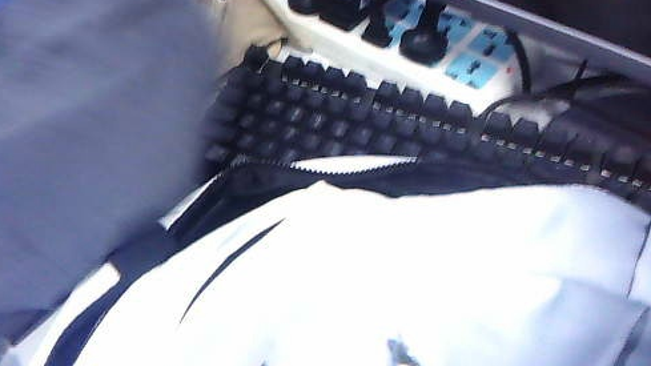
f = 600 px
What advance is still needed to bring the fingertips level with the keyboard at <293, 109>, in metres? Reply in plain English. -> Ignoring sideways offset, the keyboard at <293, 109> is ahead of the fingertips along the approach axis by 0.358 metres.
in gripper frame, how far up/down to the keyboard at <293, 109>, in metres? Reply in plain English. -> The gripper's vertical error to the keyboard at <293, 109>, expressed in its own frame, is 0.177 metres down.
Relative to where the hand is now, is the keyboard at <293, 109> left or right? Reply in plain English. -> For alignment with the keyboard at <293, 109>, the direction of travel is right.
